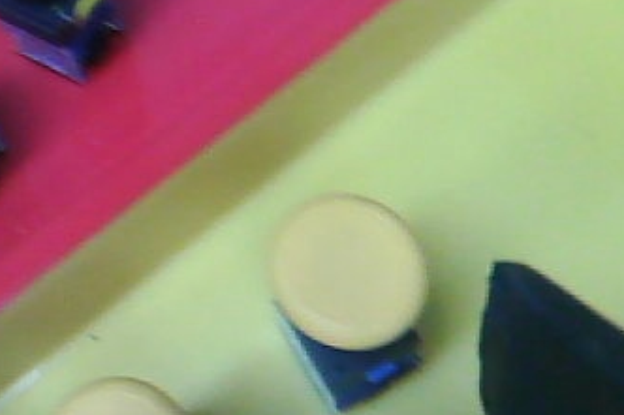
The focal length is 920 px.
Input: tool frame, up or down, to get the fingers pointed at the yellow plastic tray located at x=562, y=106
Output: It's down in the gripper's frame.
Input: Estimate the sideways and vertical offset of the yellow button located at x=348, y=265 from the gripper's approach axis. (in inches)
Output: You'd move 1.5 in to the right and 1.8 in down.
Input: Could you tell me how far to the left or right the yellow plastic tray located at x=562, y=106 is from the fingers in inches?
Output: 5.0 in to the right, more or less.
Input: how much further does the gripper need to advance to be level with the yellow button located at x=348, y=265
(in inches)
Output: About 3.8 in, forward only.
